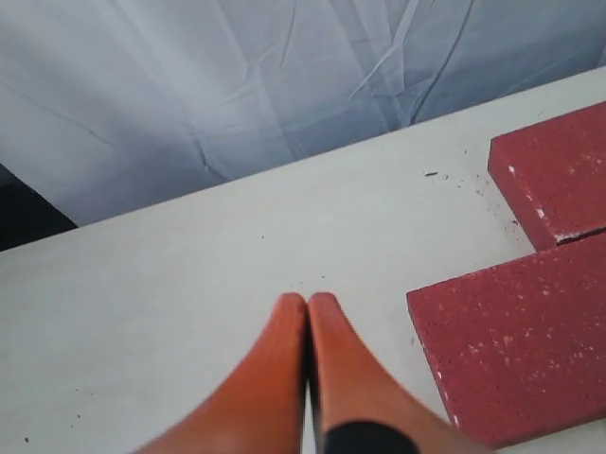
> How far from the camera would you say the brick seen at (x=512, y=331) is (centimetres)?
34.8
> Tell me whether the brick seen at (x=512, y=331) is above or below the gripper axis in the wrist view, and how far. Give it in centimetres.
13.8 down
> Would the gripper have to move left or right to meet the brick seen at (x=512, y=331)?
right
